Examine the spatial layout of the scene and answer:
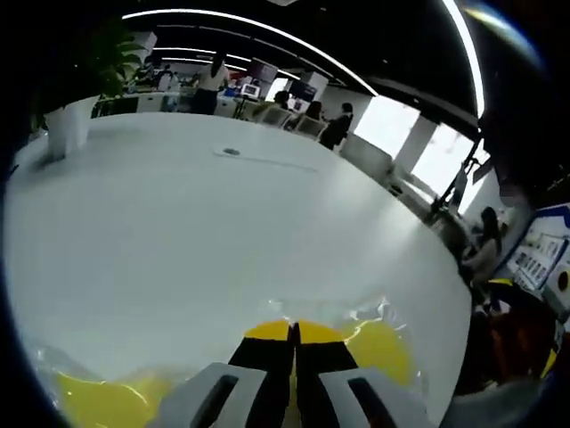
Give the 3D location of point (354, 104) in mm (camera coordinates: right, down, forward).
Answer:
(1911, -4050, 4776)

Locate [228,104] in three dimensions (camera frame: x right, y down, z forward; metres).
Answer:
(-1.025, -1.971, 2.299)

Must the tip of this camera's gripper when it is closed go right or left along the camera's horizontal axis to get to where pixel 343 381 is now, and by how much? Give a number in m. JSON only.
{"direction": "right", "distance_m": 0.020}

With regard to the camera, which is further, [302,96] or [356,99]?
[356,99]

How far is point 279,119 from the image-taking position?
229.8 centimetres

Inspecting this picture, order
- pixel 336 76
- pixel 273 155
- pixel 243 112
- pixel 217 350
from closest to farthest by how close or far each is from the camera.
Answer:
pixel 217 350 < pixel 273 155 < pixel 243 112 < pixel 336 76

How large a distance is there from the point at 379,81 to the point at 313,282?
5402mm

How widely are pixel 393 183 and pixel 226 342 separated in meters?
2.453

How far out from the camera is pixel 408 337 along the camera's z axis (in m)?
0.170

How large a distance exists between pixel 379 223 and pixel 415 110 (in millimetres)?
5393

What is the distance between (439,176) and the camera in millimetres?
3390

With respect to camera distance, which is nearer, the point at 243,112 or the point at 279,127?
the point at 279,127

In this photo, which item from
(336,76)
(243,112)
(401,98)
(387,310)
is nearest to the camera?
(387,310)

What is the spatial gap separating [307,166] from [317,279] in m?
0.407

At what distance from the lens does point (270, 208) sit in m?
0.269

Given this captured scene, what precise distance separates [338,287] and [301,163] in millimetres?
417

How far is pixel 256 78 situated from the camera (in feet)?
7.590

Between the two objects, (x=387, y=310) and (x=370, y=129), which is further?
(x=370, y=129)

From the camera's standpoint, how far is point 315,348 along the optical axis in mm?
75

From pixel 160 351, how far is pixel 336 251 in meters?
0.227

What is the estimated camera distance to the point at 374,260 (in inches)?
10.68

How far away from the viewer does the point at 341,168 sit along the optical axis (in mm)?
697

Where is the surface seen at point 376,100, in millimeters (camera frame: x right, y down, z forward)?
(2437, -3946, 4234)

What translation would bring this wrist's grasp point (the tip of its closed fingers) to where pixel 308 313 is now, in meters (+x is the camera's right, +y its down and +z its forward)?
(0.015, 0.022, 0.034)

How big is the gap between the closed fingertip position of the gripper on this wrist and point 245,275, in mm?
59

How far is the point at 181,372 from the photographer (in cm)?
7.9

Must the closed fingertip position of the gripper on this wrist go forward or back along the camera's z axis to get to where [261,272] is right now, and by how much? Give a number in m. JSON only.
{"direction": "forward", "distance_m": 0.051}
